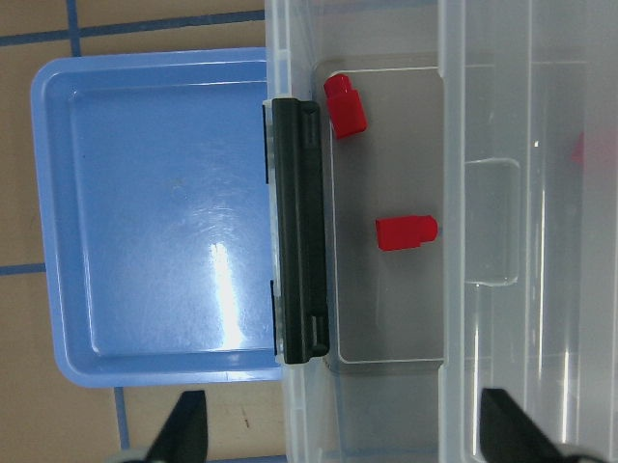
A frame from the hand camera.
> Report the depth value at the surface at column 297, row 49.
33.9cm
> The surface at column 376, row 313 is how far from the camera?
47.9cm
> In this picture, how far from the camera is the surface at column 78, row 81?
45.0cm
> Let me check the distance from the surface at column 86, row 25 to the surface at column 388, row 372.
48.5cm
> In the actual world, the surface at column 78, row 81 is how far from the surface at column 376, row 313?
38.9cm
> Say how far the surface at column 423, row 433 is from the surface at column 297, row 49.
41.1cm
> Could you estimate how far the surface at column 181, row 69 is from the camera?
44.0cm
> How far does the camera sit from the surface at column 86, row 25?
46.0cm
